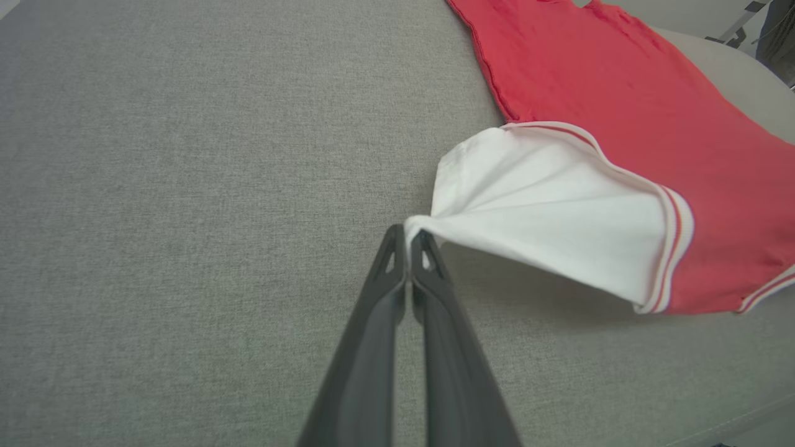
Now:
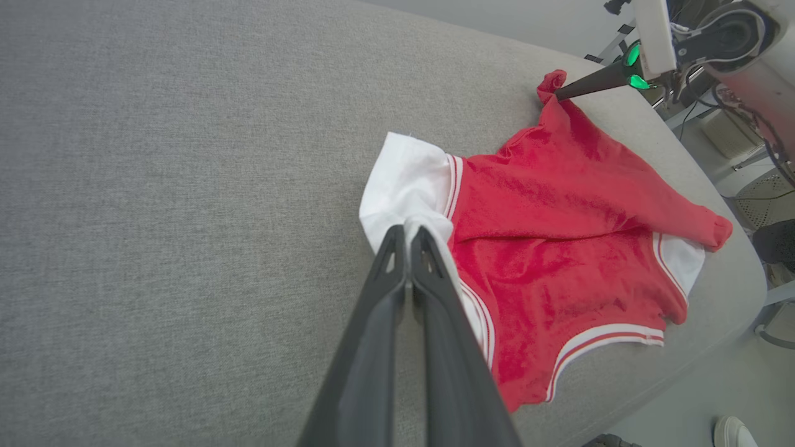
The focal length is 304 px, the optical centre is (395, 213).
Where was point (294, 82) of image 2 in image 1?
[454, 65]
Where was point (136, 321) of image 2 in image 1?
[364, 258]
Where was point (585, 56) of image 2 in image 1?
[705, 37]
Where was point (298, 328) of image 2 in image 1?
[489, 278]
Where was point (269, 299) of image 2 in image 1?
[463, 250]
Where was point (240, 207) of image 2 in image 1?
[430, 170]
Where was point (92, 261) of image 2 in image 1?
[326, 208]
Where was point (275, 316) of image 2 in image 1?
[469, 265]
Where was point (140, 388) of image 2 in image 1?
hidden
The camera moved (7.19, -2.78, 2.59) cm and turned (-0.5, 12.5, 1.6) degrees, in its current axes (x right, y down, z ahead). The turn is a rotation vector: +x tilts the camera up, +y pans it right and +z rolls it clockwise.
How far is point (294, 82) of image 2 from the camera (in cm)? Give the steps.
Match in image 1: (454, 65)
Lens distortion: small
With the camera's turn undone = (454, 65) rotated by (0.5, -12.5, -1.6) degrees = (383, 64)
Shift in x = 383 - 294 = 89 px
Pixels from centre = 383 - 395 = -12 px
Depth = (focal length * move right - pixels from centre * move ahead) / shift = (304 * 7.19 - (-12) * 2.59) / 89 = (2185.76 - (-31.08)) / 89 = 2216.84 / 89 = 24.9 cm
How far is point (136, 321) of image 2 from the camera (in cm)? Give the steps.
Match in image 1: (364, 258)
Lens distortion: too large to triangulate
Depth by eye ≈ 14.5 cm
